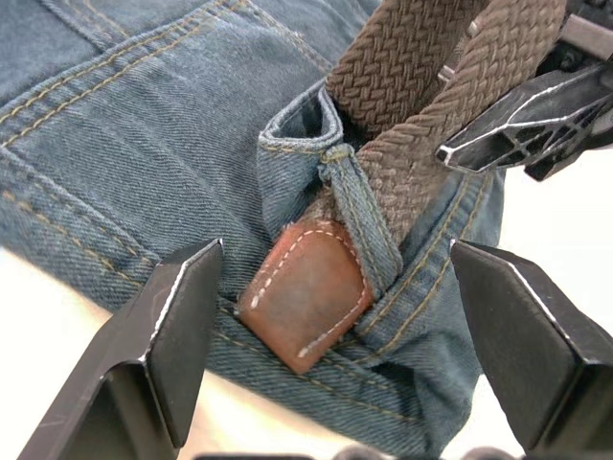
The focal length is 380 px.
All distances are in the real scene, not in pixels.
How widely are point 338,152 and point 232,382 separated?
6.7 centimetres

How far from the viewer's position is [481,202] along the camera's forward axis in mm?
160

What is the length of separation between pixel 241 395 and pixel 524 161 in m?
0.109

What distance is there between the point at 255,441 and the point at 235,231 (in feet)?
0.184

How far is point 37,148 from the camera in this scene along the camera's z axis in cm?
9.3

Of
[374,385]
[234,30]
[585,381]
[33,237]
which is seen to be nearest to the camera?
[585,381]

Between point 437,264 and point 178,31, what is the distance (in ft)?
0.421

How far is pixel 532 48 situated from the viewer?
104 millimetres

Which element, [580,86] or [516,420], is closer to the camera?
[516,420]

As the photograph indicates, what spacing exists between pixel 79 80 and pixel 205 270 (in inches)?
2.92

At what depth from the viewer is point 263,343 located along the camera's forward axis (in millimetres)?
100

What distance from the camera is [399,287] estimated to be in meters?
0.115

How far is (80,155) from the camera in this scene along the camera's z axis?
0.324 ft

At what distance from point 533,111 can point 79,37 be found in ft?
0.462

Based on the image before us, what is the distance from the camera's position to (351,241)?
10.5 centimetres

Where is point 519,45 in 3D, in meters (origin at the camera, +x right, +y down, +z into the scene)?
(0.058, -0.050, 0.102)

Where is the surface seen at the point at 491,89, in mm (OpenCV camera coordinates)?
(50, -38, 101)

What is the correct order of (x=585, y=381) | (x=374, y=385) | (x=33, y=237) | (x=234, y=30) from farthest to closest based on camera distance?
(x=234, y=30), (x=374, y=385), (x=33, y=237), (x=585, y=381)

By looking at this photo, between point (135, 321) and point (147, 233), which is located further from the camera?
point (147, 233)

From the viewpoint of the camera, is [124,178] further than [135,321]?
Yes

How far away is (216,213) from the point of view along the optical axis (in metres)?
0.113

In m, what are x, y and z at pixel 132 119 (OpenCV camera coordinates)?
(-0.052, -0.033, 0.113)

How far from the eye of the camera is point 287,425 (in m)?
0.096
